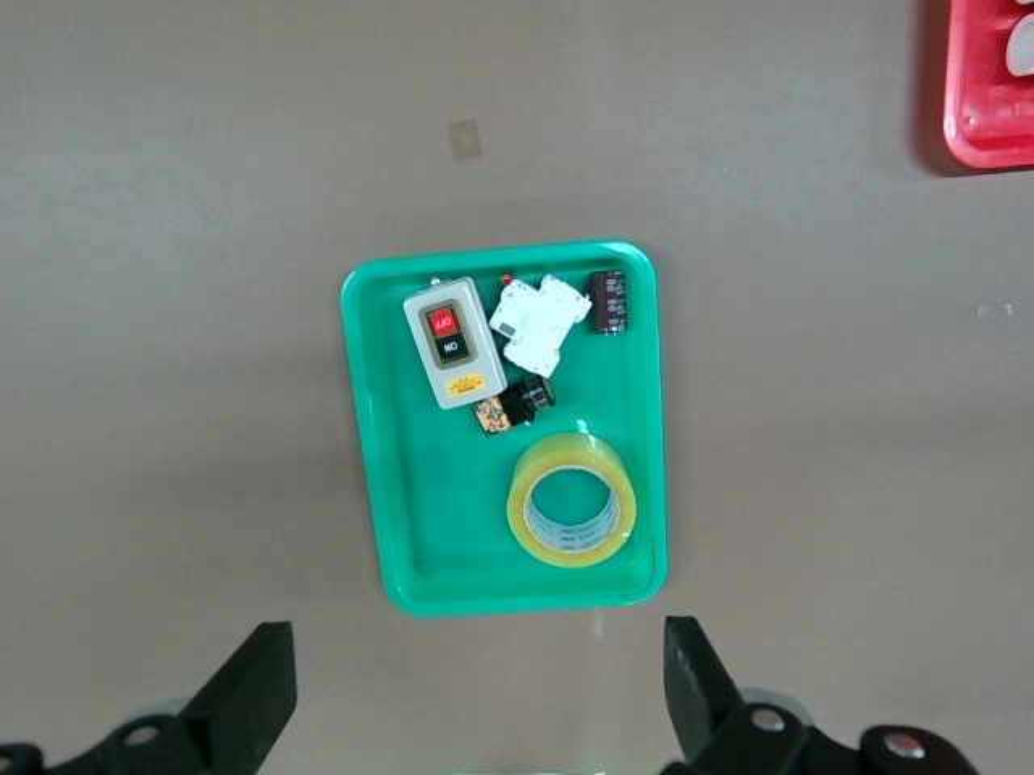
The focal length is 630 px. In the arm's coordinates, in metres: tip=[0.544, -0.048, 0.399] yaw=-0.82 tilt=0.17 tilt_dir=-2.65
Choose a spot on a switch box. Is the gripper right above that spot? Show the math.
Switch box: pixel (448, 343)
Spot straight below the gripper: (528, 357)
Gap right in the picture ≈ -0.064 m
Gap up in the picture ≈ 0.017 m
Picture right, in the arm's axes = (cos(yaw), sin(yaw)) = (cos(-0.82), sin(-0.82)) = (0.682, -0.731)
Picture up, in the arm's axes = (-sin(yaw), cos(yaw)) = (0.731, 0.682)
Move = gap right × picture right + gap up × picture up = -0.064 × (0.682, -0.731) + 0.017 × (0.731, 0.682) = (-0.031, 0.058) m
Target = tip + move = (0.544, -0.048) + (-0.031, 0.058) = (0.513, 0.010) m
Length of the move = √((-0.031)² + 0.058²) = 0.066 m
Lined up (within 0.02 m)? 0.066 ≥ 0.02, so no
